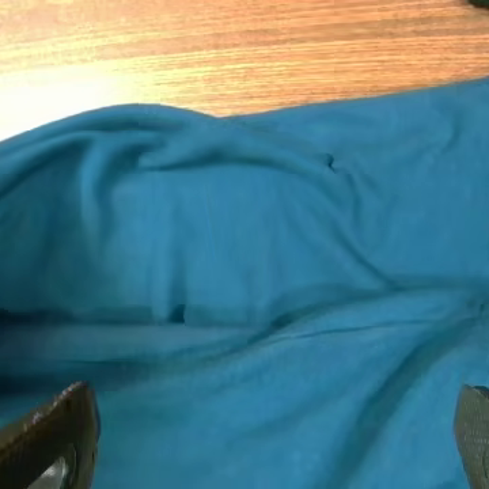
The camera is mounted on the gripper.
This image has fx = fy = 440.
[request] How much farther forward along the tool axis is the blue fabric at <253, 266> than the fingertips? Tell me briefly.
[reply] Around 189 mm forward.
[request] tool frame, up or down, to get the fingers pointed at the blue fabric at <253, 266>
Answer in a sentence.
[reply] Move down.
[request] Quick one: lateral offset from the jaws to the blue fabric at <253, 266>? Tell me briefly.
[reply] About 23 mm left, I think.
